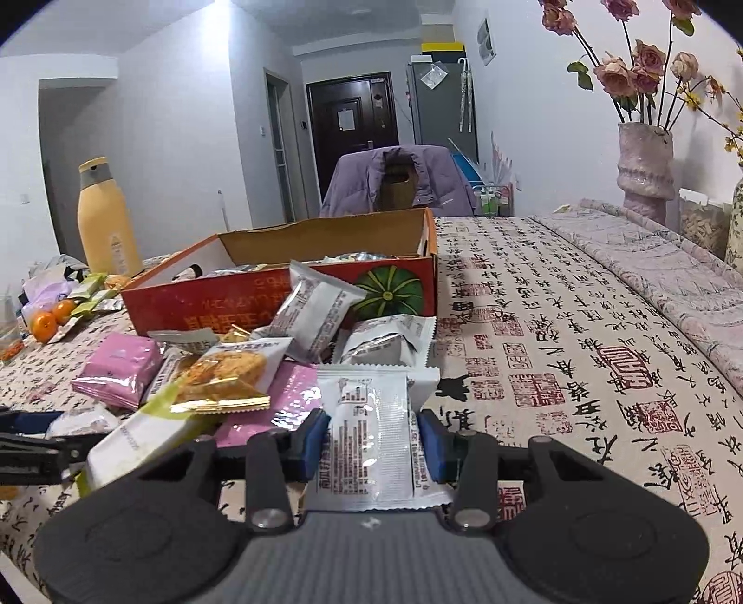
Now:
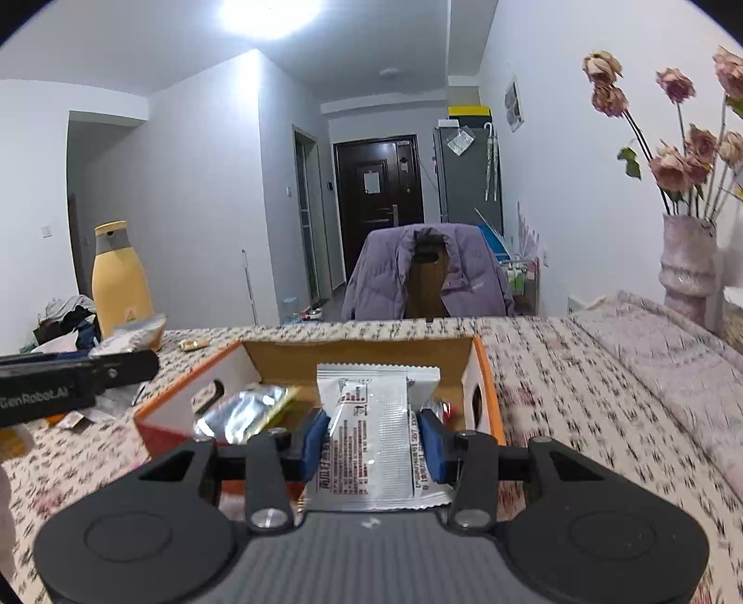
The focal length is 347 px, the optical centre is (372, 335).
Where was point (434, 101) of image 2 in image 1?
[408, 39]
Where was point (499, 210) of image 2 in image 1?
[474, 141]
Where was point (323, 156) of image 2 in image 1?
[296, 96]
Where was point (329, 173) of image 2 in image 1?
[303, 113]
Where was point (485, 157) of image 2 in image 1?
[459, 91]
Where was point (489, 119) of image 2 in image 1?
[462, 54]
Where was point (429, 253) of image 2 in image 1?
[400, 173]
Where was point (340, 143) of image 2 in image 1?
[313, 83]
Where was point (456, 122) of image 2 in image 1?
[429, 57]
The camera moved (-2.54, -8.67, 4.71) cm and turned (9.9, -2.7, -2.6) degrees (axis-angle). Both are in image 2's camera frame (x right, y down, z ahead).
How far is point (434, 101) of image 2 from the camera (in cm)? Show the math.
Same point in image 1: (408, 39)
Lens distortion: too large to triangulate
Depth by eye ≈ 369.9 cm
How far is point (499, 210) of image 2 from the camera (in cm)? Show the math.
Same point in image 1: (474, 141)
Lens distortion: too large to triangulate
Depth by eye ≈ 275.6 cm
